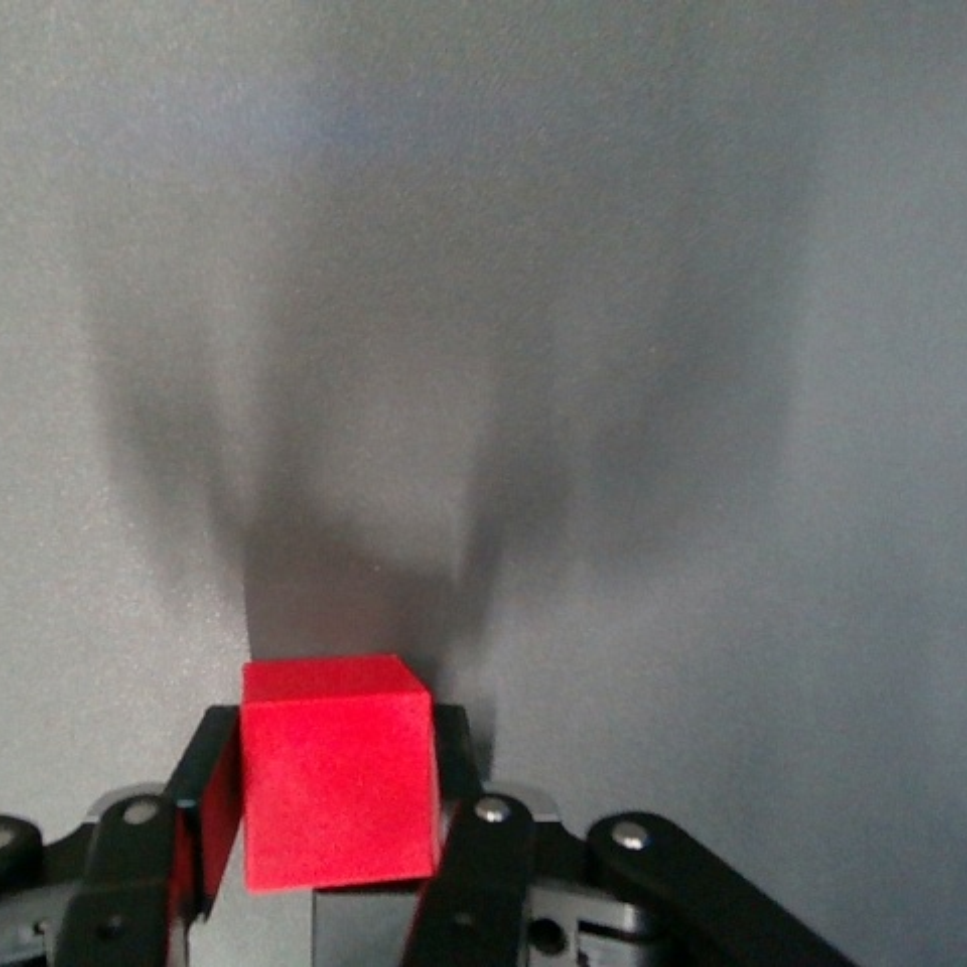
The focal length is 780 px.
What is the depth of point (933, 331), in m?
0.158
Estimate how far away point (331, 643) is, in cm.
17.1
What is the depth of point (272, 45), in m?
0.139
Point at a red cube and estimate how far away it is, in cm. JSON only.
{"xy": [335, 730], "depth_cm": 14.7}
